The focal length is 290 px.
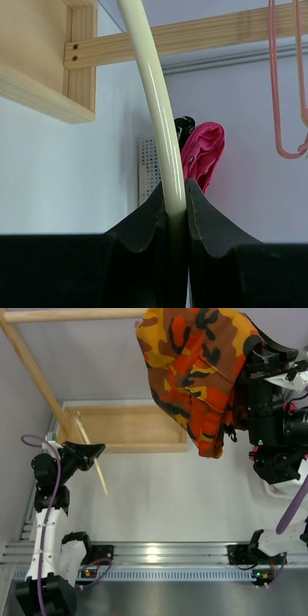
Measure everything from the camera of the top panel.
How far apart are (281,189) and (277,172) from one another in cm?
5.5

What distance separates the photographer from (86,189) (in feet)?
1.857

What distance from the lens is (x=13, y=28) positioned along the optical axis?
412mm

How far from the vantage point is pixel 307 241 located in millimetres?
839

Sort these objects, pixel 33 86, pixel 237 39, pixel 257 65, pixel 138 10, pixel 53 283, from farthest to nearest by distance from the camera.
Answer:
pixel 257 65, pixel 237 39, pixel 33 86, pixel 138 10, pixel 53 283

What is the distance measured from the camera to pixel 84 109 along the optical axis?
48.6cm

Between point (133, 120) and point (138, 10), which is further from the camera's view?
point (133, 120)

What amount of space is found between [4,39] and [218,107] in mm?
742

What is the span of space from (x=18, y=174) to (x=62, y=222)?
0.120 metres

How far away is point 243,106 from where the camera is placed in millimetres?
971

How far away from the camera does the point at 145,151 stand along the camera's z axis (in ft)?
2.665

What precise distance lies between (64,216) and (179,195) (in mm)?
438

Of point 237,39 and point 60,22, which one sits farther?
point 60,22

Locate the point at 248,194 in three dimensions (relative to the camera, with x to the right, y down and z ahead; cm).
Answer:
(31.0, 13.4, 92.1)

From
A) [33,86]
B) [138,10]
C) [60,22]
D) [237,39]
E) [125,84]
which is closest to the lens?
[138,10]

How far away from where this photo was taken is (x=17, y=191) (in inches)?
15.90

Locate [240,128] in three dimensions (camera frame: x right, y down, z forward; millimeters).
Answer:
(298, -87, 962)

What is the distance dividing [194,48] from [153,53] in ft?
1.257

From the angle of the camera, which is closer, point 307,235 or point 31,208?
point 31,208

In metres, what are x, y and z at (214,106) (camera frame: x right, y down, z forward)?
(0.219, -0.168, 1.004)

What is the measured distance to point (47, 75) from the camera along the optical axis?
474 mm

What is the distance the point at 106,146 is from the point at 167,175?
57.2cm

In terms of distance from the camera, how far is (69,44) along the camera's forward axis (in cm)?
51.9
